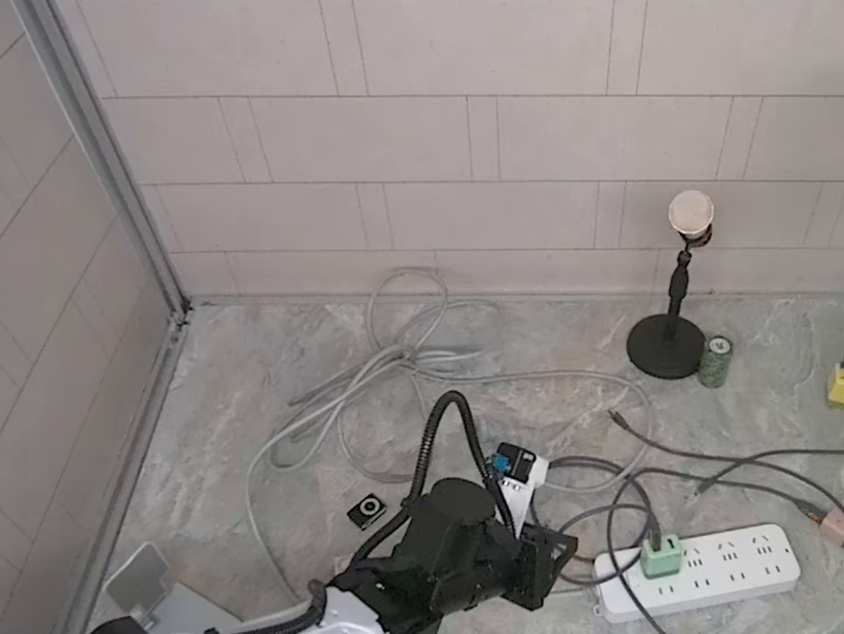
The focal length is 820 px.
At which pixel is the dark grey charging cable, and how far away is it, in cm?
(742, 469), 102.2 cm
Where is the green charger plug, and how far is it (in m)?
(661, 561), 0.880 m
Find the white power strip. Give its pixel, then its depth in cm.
(746, 564), 91.8 cm
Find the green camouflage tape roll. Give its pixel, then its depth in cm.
(717, 352), 106.6 cm
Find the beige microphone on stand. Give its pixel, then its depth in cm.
(666, 347), 113.8 cm
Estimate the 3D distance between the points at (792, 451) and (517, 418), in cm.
35.6
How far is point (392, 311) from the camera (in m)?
1.195
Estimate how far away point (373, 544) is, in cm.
69.3
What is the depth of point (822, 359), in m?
1.143
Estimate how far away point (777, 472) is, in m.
1.024
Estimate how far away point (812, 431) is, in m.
1.065
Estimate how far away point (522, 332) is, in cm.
117.3
